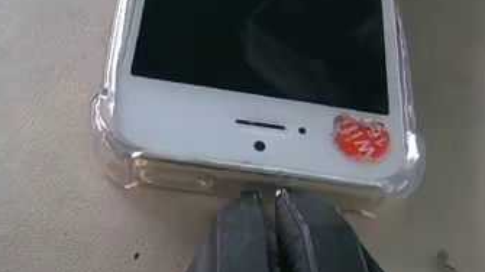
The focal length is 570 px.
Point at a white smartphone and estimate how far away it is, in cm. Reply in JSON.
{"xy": [261, 0], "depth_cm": 12.3}
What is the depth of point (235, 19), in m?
0.12
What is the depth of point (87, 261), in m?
0.10
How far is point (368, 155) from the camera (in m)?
0.11
